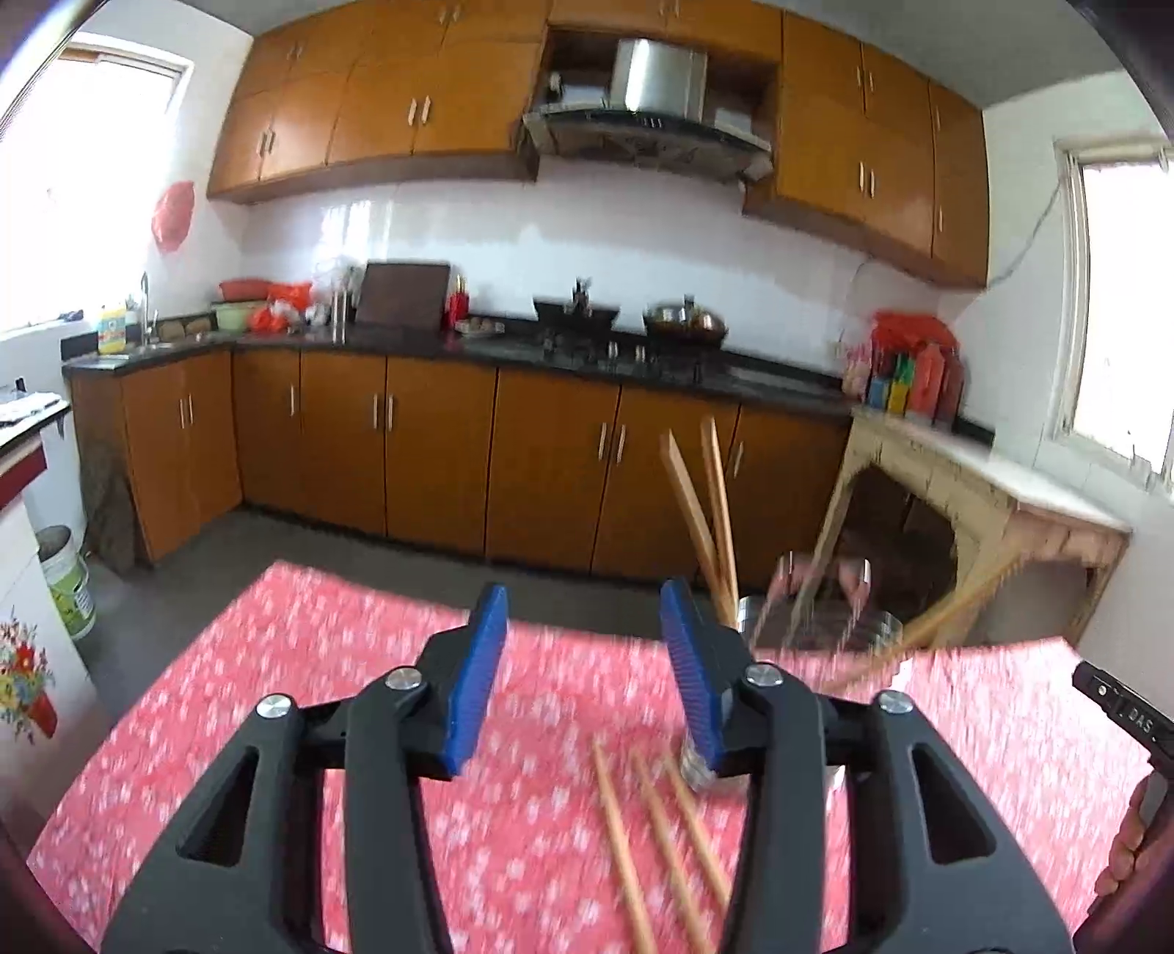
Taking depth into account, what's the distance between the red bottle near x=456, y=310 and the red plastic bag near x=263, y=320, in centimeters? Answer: Around 88.6 centimetres.
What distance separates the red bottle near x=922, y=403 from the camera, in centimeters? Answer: Around 141.8 centimetres.
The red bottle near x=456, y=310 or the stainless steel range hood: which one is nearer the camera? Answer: The stainless steel range hood.
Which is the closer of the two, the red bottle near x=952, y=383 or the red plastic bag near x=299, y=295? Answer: The red bottle.
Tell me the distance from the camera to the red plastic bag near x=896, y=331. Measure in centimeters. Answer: Around 152.2 centimetres.
